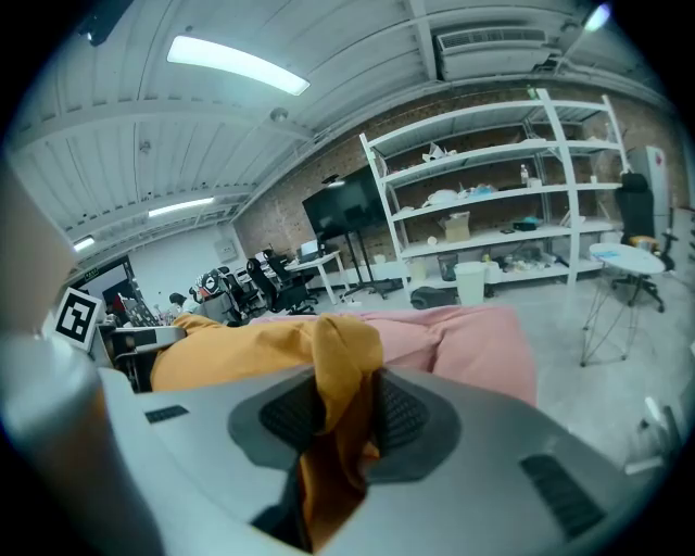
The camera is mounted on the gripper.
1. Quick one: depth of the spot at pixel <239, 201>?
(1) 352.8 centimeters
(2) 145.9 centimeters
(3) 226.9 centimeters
1
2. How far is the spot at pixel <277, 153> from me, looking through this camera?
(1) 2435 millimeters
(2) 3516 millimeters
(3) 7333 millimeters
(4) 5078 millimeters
1
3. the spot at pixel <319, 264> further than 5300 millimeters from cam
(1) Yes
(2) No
2
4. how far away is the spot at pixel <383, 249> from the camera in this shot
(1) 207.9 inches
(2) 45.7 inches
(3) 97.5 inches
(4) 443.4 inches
3
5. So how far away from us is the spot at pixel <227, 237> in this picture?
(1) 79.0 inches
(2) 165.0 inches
2
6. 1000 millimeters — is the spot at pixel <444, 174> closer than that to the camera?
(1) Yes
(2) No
2
